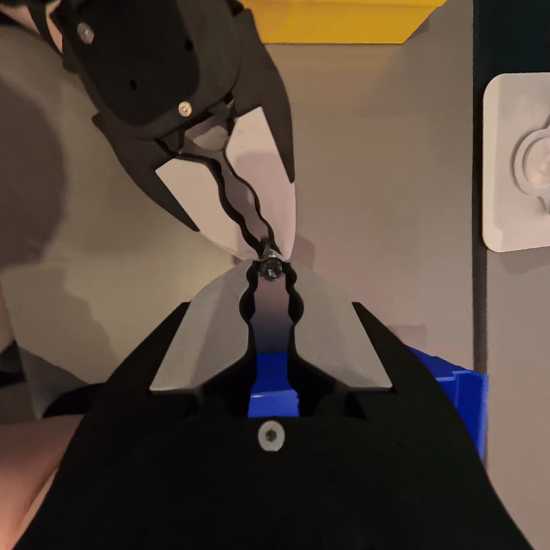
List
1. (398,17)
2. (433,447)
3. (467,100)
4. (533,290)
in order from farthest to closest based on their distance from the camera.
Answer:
(533,290) → (467,100) → (398,17) → (433,447)

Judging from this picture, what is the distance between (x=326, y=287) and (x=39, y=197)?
32.2 centimetres

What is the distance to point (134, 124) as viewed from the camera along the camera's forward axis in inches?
4.36

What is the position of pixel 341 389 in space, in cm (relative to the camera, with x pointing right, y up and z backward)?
(1.8, -3.2, -6.4)

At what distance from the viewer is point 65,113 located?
24.1 centimetres

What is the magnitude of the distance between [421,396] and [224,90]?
0.461 ft

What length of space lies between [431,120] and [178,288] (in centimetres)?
37.9

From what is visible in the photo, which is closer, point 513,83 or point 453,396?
point 453,396

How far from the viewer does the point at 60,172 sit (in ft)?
0.809

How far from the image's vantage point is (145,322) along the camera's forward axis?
0.904ft

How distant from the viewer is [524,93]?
30.0 centimetres

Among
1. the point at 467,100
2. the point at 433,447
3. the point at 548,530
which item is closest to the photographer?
the point at 433,447

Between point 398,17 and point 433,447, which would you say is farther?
point 398,17

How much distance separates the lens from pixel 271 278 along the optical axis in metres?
0.144

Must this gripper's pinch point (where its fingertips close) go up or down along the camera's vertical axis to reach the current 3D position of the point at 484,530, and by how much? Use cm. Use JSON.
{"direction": "down", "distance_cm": 4.9}

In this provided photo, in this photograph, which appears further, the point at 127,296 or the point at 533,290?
the point at 533,290

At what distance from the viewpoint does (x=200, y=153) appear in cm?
25.9

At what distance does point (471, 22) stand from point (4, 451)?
0.658 metres

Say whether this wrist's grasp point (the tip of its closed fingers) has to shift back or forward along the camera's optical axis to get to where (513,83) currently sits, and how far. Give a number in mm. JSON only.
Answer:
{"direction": "forward", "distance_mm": 151}

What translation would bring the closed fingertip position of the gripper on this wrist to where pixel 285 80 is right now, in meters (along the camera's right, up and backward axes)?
(0.014, 0.217, -0.120)

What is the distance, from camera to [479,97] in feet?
0.979

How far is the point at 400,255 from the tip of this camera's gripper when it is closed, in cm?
23.6

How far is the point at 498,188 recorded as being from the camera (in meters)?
0.311

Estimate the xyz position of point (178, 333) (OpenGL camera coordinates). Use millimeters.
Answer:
(-34, -21, -81)

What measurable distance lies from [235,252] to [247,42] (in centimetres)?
10.5

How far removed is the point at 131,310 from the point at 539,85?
59.1 centimetres

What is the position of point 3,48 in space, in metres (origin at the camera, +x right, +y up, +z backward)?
(-0.267, 0.223, -0.227)
